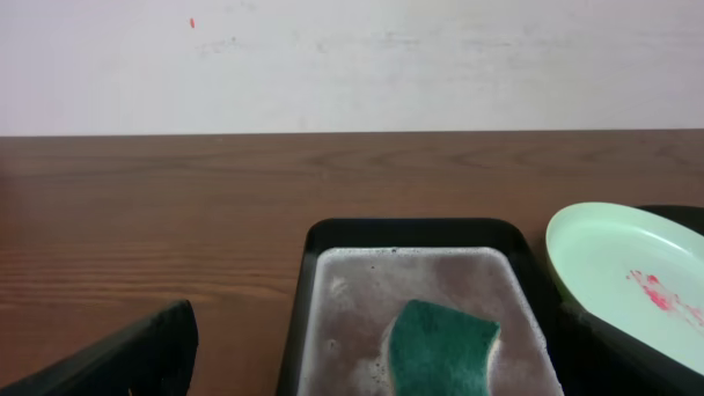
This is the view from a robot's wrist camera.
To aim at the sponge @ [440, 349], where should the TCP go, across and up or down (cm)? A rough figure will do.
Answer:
4 to the right / 13 down
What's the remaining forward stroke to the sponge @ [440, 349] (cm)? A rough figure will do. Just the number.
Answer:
10
